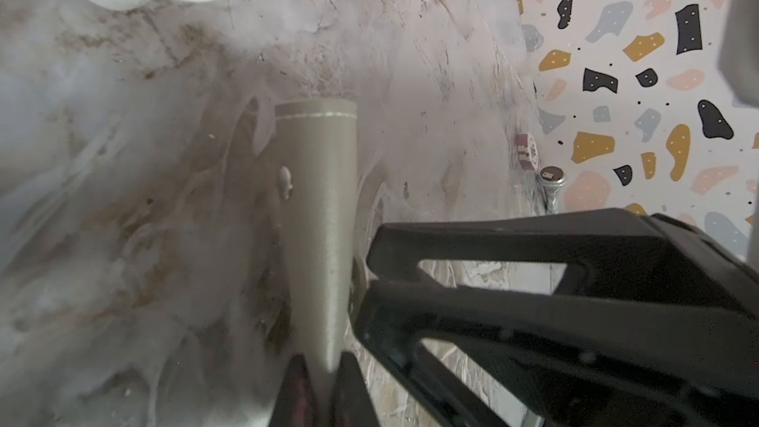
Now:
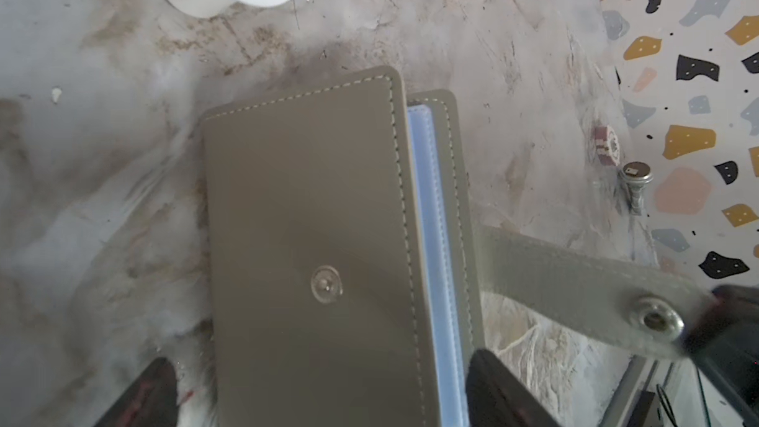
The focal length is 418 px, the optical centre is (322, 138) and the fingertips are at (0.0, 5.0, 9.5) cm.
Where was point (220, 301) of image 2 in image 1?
[137, 348]
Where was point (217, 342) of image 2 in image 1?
[133, 397]
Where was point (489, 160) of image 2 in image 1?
[427, 169]
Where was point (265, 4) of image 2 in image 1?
out of view
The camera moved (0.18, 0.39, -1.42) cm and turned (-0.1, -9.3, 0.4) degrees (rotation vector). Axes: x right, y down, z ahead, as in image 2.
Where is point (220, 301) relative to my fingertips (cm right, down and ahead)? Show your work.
Same point in image 1: (137, 348)
Lens distortion: small
With the camera's turn undone = (137, 348) rotated by (0.1, 9.3, -0.4) degrees = (215, 337)
Shift in y = 337 − 301 = 36 px
Pixels from centre = 337 − 138 = 199 px
Depth = (focal length × move down − pixels from centre × move ahead) ÷ shift = (418 × 0.39 − 199 × (-1.42)) ÷ 36 = (163.02 − (-282.58)) ÷ 36 = 445.6 ÷ 36 = 12.4 cm
Right of the camera ≈ -3.0 cm
Down from the camera ≈ 4.5 cm
From the fingertips = (right, down, depth) − fingertips = (-3.0, 4.5, 12.4) − (0.0, 5.0, 9.5) = (-3.0, -0.5, 2.9) cm
Between the fingers? no
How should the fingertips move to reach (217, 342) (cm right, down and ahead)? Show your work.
Same point in image 1: (133, 397)
Lens distortion: small
With the camera's turn undone = (133, 397) rotated by (0.1, 9.3, -0.4) degrees = (212, 382)
Shift in y = 382 − 342 = 40 px
Pixels from centre = 382 − 138 = 244 px
Depth = (focal length × move down − pixels from centre × move ahead) ÷ shift = (418 × 0.39 − 244 × (-1.42)) ÷ 40 = (163.02 − (-346.48)) ÷ 40 = 509.5 ÷ 40 = 12.7 cm
Right of the camera ≈ -3.2 cm
Down from the camera ≈ 5.8 cm
From the fingertips = (right, down, depth) − fingertips = (-3.2, 5.8, 12.7) − (0.0, 5.0, 9.5) = (-3.2, 0.8, 3.2) cm
Between the fingers? no
